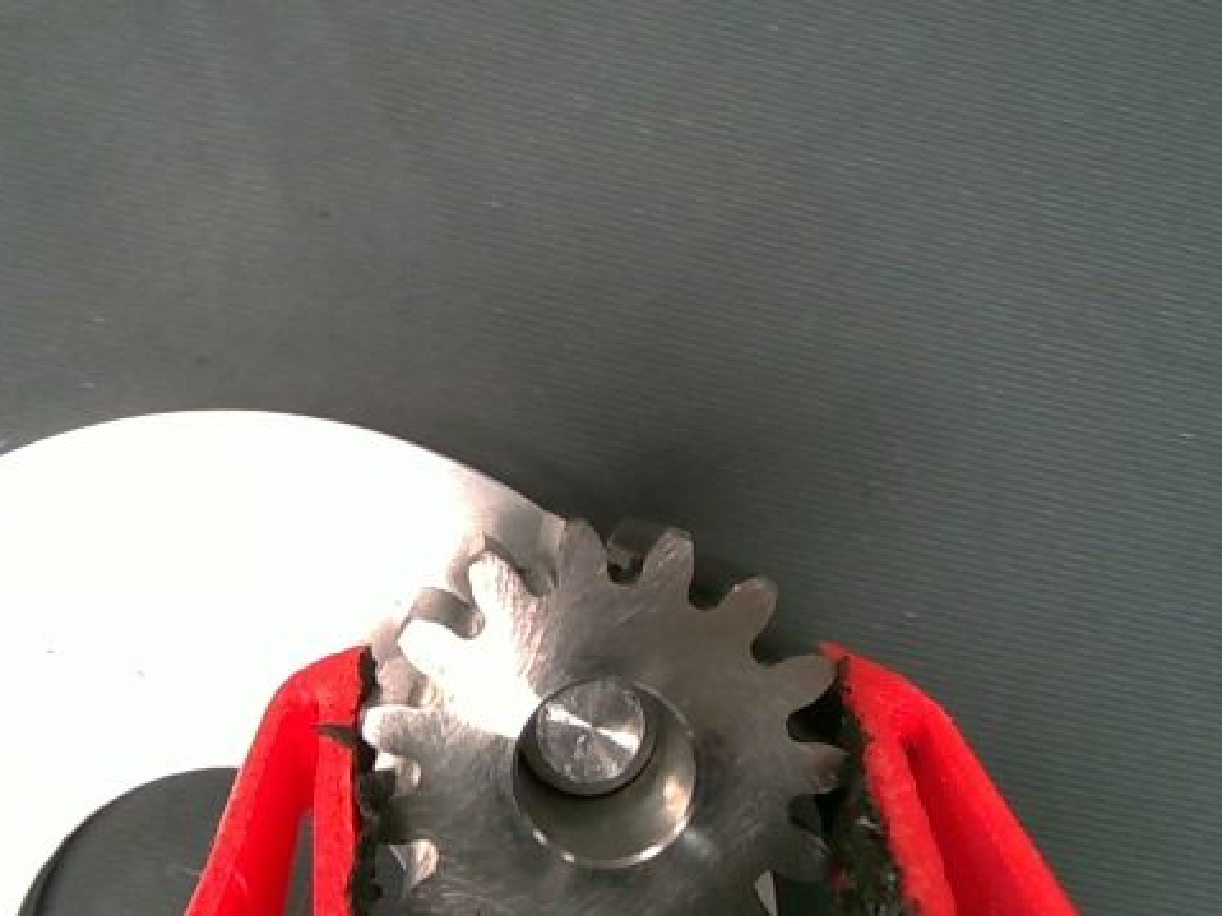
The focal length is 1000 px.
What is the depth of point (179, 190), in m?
0.13
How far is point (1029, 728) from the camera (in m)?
0.14
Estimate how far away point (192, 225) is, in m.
0.13
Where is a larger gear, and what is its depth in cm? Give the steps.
Location: (605, 771)
Edges: (396, 793), (814, 742)
Size in pixels = √((814 − 396)² + (793 − 742)²) = 421 px
Real size ≈ 3.5 cm
Distance from the camera = focal length × real size / size in pixels = 1000 × 3.5 / 421 = 8.3 cm
